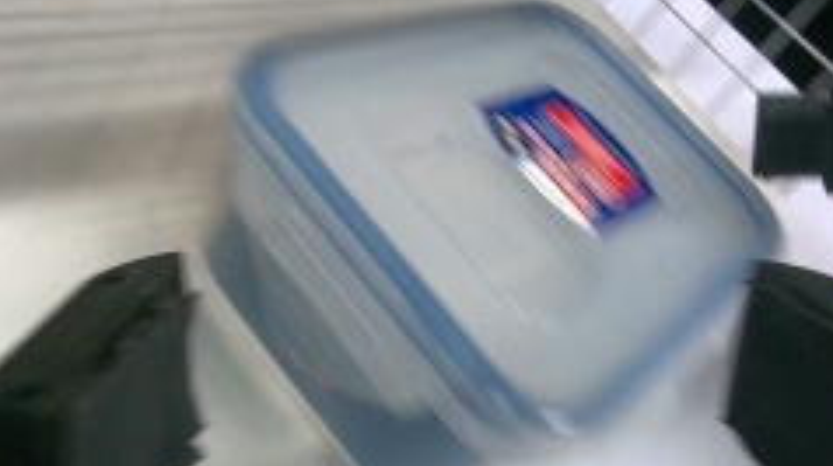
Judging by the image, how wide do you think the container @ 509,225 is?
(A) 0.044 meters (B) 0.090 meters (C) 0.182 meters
B

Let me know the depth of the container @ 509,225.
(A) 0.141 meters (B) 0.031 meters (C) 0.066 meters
A

